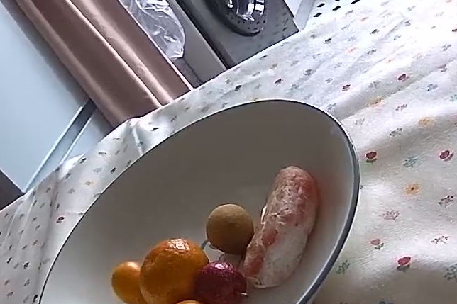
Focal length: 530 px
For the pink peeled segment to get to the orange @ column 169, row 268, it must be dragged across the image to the left.
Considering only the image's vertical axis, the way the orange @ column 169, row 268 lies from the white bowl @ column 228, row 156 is down.
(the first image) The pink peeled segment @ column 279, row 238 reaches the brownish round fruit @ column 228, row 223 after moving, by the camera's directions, 24 mm left, 6 mm up and 31 mm forward.
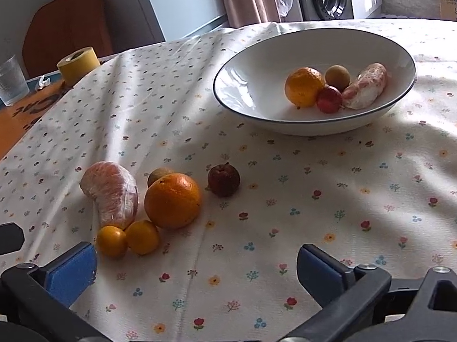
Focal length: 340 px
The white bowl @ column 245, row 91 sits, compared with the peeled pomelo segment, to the right in the photo.
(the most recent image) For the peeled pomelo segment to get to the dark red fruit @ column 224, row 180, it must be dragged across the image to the right.
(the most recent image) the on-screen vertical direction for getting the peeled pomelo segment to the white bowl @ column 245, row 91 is up
